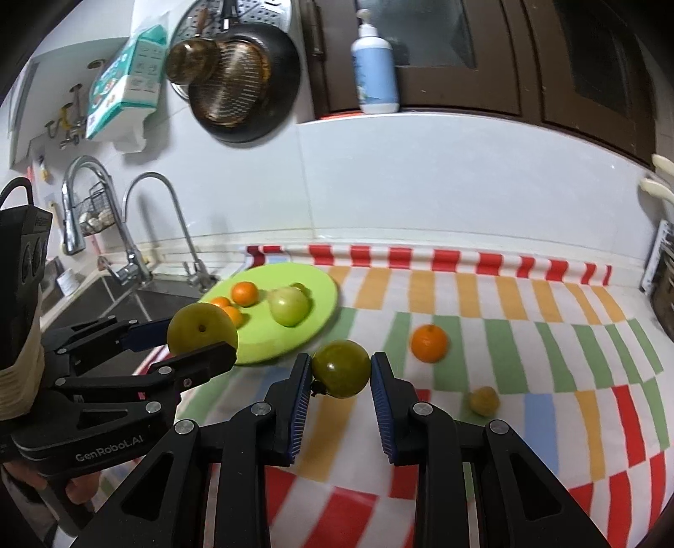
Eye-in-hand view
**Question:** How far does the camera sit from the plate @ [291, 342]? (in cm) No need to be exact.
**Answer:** Depth: 29 cm.

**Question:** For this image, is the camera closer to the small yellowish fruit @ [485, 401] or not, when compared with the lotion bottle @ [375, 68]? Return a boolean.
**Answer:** true

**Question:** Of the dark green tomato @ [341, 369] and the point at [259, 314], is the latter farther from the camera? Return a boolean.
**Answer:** true

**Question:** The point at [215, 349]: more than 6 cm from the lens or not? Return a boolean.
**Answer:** true

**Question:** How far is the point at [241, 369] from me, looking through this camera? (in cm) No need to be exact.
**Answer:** I'd estimate 27 cm.

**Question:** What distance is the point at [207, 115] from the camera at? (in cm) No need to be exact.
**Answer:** Its depth is about 32 cm.

